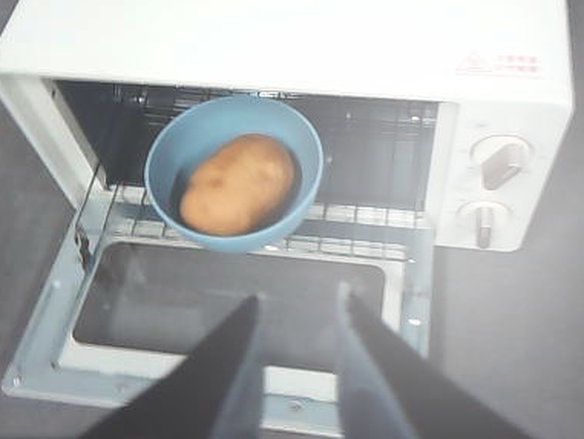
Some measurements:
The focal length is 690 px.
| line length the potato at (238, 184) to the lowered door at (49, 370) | 19.0 cm |
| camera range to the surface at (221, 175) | 45.9 cm |
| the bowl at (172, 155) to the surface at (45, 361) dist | 17.0 cm |
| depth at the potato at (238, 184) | 45.4 cm |
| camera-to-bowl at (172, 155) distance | 49.1 cm |
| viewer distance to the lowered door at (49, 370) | 49.7 cm |
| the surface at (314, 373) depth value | 52.0 cm |
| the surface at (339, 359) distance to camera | 12.3 cm |
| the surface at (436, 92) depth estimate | 40.6 cm |
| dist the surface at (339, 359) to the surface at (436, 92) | 31.0 cm |
